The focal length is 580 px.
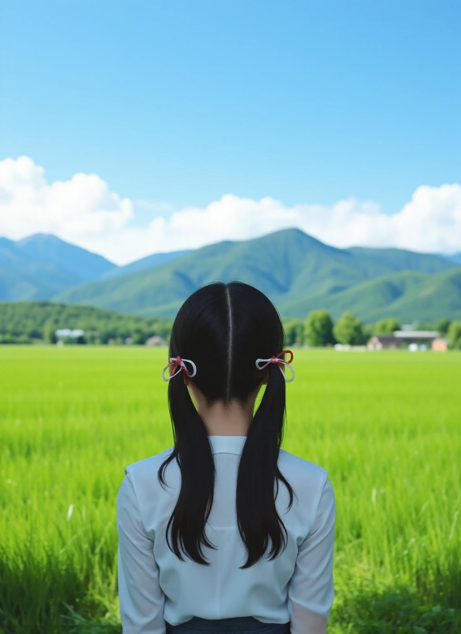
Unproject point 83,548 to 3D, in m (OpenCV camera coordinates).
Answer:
(-0.81, 1.28, 3.21)

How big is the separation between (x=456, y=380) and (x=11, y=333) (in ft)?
189

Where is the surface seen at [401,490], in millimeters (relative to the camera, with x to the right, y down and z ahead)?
(1267, 1281, 4301)

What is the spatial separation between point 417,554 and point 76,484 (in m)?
2.50

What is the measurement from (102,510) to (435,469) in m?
2.85

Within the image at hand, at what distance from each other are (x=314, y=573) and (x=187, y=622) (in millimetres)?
355

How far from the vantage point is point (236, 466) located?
1445mm

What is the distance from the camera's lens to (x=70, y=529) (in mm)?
3402

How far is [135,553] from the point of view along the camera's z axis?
58.3 inches

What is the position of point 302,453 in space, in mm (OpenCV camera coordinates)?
(691, 1311, 5598)

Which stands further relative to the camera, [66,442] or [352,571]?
[66,442]

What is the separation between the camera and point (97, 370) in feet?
73.5

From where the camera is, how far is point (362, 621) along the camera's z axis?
2715mm

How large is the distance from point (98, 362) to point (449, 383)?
18.6 meters

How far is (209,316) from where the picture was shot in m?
1.41

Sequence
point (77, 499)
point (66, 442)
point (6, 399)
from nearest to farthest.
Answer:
point (77, 499)
point (66, 442)
point (6, 399)

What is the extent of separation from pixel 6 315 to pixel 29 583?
68.0 metres

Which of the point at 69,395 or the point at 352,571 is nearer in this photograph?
the point at 352,571

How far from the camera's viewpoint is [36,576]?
9.59ft

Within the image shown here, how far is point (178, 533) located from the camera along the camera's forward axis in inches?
55.1

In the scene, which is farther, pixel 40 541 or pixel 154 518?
pixel 40 541

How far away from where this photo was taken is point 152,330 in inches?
3034

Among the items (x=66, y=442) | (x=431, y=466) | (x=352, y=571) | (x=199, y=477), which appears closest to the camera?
(x=199, y=477)
